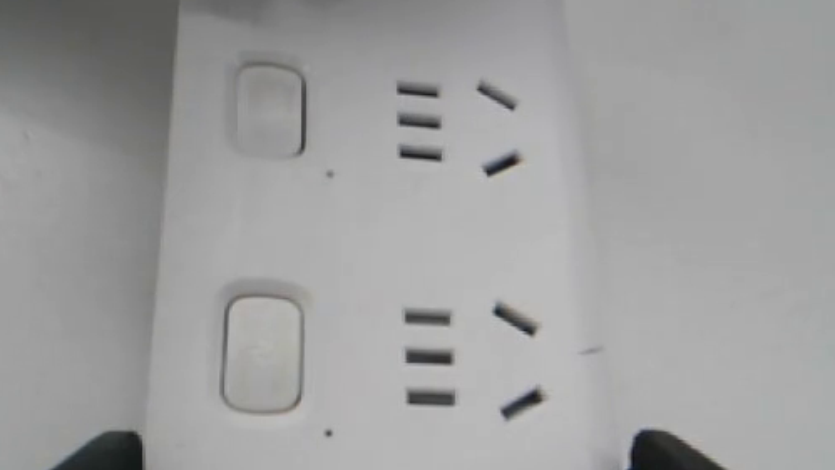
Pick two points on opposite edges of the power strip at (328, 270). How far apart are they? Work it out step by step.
Real span ~ 6.2 cm
Endpoints: (159, 270), (593, 270)
Apparent span = 593 - 159 = 434 px
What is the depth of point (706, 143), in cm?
18.5
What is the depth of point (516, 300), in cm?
11.6
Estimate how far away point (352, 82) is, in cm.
12.4
